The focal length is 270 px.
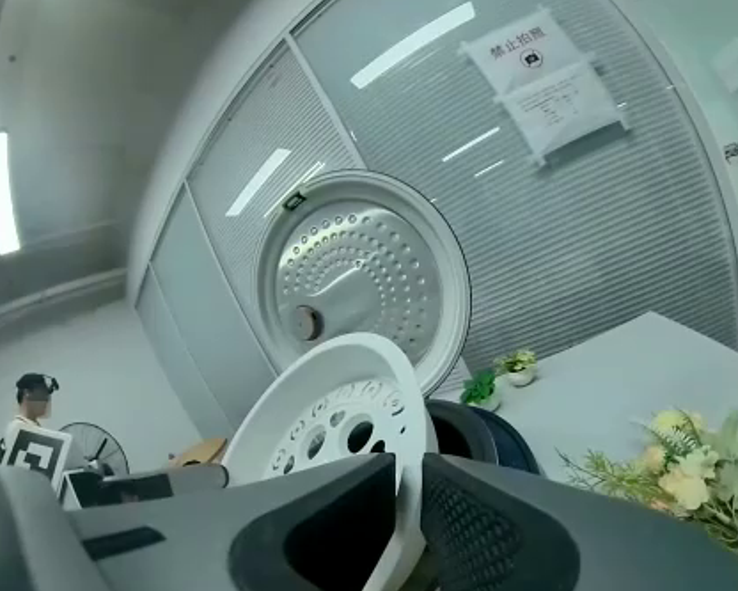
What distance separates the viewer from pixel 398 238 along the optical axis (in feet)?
0.873

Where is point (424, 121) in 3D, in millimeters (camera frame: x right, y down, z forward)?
(177, -606, 841)

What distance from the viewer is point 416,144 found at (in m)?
0.876

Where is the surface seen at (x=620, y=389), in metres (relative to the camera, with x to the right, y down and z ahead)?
(0.432, 0.156, 0.327)

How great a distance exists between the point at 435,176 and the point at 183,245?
71.66 inches

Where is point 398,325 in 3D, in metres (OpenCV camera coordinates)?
(0.030, 0.031, 0.277)

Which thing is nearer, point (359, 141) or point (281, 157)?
point (359, 141)

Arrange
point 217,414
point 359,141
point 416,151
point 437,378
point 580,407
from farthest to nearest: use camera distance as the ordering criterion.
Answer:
point 217,414 > point 359,141 > point 416,151 > point 580,407 > point 437,378

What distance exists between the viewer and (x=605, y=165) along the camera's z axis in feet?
1.960

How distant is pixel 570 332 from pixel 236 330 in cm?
179.9

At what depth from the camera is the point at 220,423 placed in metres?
2.288

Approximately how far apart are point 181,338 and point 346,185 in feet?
8.524

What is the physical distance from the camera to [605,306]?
0.680 metres

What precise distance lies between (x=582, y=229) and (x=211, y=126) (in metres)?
1.879

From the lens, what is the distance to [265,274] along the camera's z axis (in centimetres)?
33.7

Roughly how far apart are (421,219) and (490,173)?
714 millimetres

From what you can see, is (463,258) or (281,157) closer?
(463,258)

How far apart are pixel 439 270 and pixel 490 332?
76.3 centimetres

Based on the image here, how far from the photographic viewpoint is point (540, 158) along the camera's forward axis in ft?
2.268

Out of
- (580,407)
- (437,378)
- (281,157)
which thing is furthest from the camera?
(281,157)

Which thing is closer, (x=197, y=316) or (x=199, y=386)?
(x=197, y=316)

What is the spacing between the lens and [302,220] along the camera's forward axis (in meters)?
0.309

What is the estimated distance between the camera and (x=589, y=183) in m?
0.636
